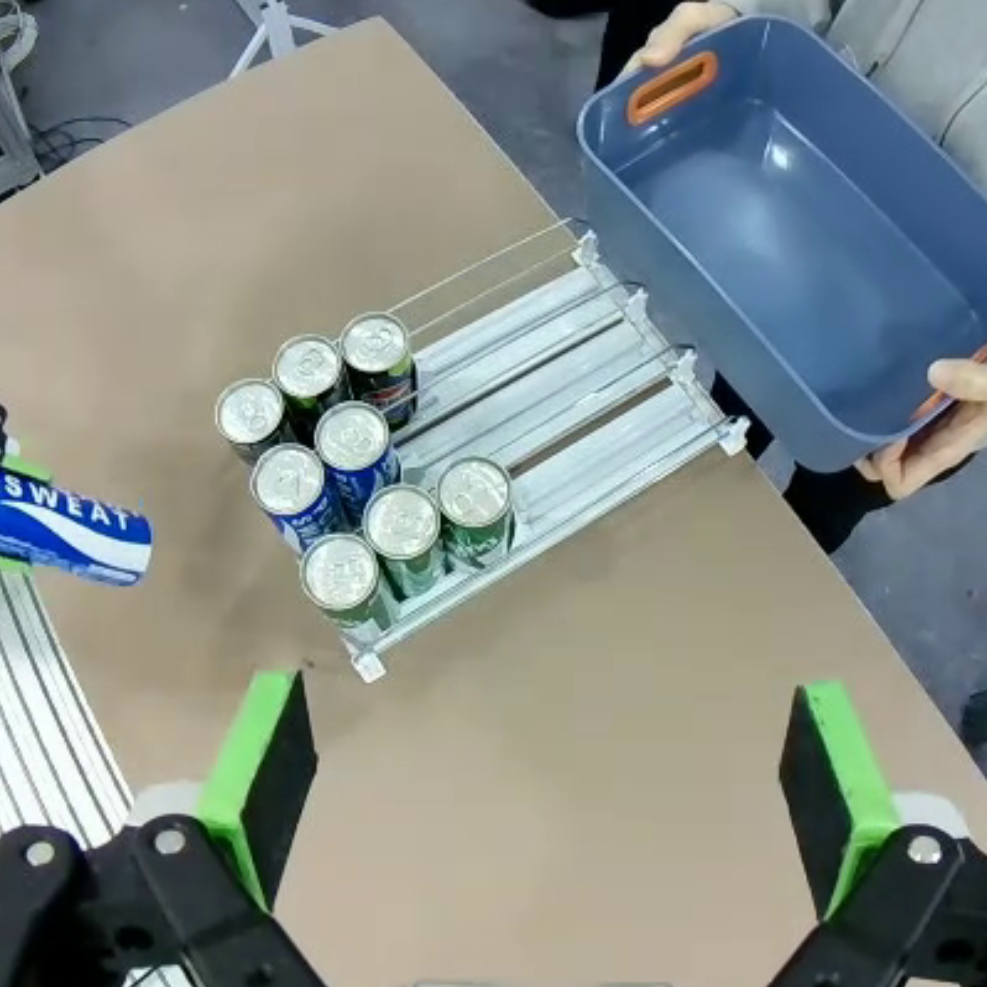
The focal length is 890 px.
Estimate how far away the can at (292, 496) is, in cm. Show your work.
Actual size ≈ 5.0 cm
Endpoints: (265, 512), (327, 477)
Apparent size = √((327 - 265)² + (512 - 477)²) = 71 px
Depth = focal length × actual size / apparent size = 890 × 5.0 / 71 = 62.7 cm
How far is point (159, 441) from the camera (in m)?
0.748
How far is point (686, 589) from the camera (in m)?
0.716
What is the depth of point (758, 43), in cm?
58.9
